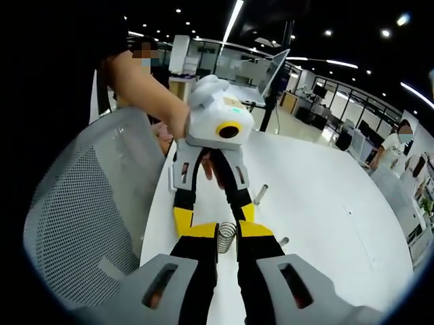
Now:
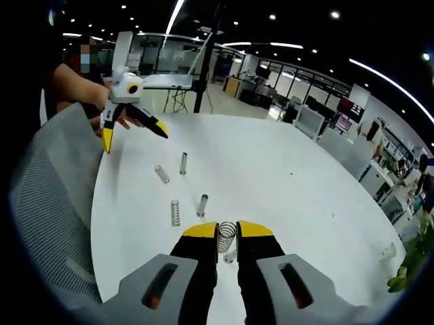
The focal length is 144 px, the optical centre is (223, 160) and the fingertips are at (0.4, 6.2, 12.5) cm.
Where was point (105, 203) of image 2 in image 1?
[159, 218]
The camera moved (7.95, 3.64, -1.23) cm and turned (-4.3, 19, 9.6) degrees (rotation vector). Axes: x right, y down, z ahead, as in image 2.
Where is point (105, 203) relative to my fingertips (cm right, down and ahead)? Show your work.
Same point in image 1: (159, 218)
Lens distortion: too large to triangulate
Depth ≈ 20.8 cm
Right of the camera ≈ -23.9 cm
Down from the camera ≈ 8.9 cm
Offset = (right, down, depth) − fingertips = (-23.9, 8.9, 20.8) − (0.4, 6.2, 12.5) = (-24.3, 2.7, 8.3) cm
Would the fingertips close on that exact spot? no
